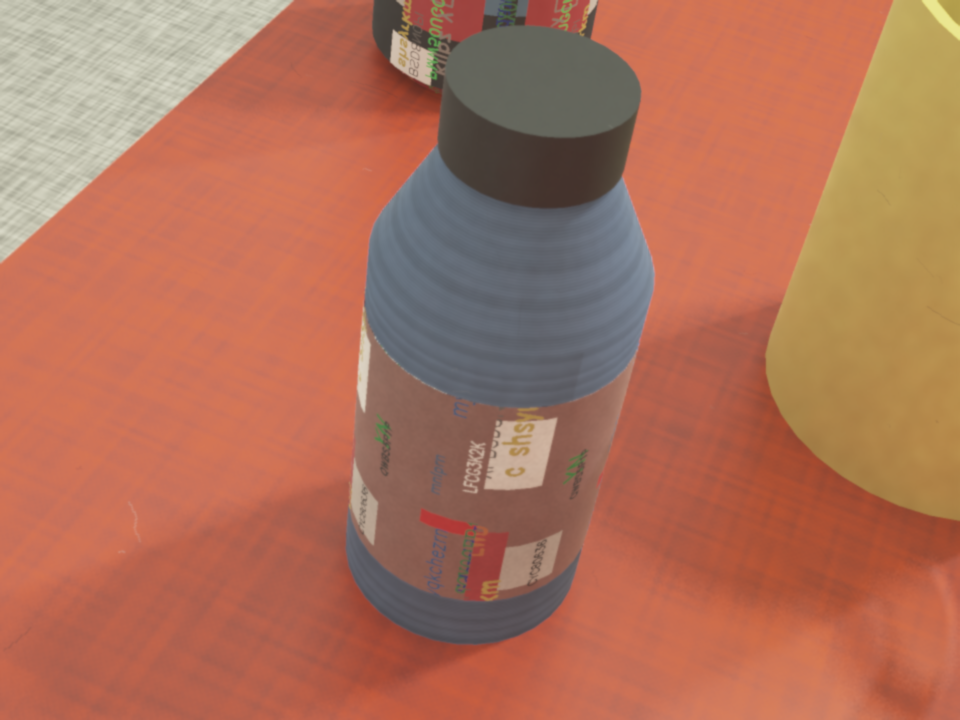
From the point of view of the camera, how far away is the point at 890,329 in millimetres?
285

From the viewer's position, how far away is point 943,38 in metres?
0.251

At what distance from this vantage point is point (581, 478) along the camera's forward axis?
0.244 meters

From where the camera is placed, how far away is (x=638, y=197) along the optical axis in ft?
1.247

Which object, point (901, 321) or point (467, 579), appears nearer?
point (467, 579)

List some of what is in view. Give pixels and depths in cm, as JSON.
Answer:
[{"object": "bottle", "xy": [498, 339], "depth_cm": 21.3}]

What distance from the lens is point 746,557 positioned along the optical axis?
0.964 ft

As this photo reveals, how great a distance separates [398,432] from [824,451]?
0.123 meters

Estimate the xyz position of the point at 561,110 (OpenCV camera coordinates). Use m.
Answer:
(0.012, -0.037, 0.201)

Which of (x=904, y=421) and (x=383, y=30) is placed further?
(x=383, y=30)

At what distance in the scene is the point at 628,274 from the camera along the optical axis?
21.9 cm

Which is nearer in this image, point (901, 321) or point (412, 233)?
point (412, 233)

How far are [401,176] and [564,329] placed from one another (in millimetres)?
171

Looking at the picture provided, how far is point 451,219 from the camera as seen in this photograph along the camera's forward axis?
21.1 centimetres

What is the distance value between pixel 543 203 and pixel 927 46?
0.097 meters

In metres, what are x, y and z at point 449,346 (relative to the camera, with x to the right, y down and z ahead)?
(-0.005, -0.002, 0.215)

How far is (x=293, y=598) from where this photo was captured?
0.895 feet

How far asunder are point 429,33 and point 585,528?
17.7 cm
